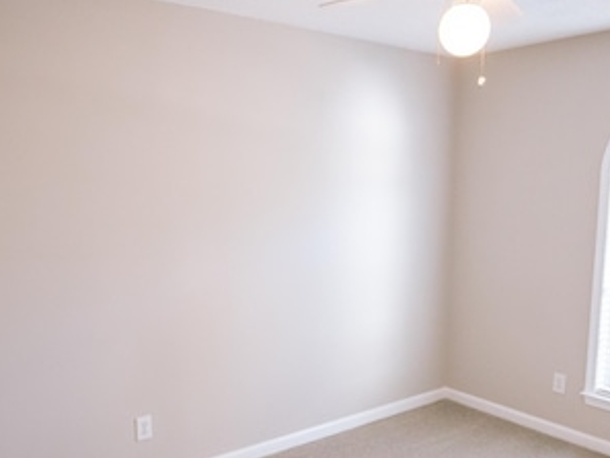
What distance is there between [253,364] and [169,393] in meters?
0.55

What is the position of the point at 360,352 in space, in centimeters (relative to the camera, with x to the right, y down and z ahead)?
(38, 86, 402)

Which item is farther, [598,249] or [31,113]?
[598,249]

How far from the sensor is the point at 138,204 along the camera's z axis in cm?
299

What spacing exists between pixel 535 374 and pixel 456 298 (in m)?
0.79

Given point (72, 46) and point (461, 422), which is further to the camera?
point (461, 422)

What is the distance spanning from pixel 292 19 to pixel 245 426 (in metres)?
2.36

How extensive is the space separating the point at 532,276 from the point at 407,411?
132 cm

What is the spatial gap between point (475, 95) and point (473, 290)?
1405mm

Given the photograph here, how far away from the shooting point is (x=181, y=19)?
3090 millimetres

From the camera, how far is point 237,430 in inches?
135

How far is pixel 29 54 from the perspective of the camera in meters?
2.67

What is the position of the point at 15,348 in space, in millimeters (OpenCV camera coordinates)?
(-1342, 557, 2655)

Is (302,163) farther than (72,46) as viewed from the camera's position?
Yes

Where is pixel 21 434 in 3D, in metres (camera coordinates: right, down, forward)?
(-1.34, 0.98, 2.68)

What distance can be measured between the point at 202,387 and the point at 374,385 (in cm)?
139

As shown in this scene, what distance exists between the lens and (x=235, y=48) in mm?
3282

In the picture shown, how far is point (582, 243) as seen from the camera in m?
3.76

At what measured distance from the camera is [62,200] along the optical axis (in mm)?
2764

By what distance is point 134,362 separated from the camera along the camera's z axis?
119 inches

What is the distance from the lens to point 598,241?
368 cm
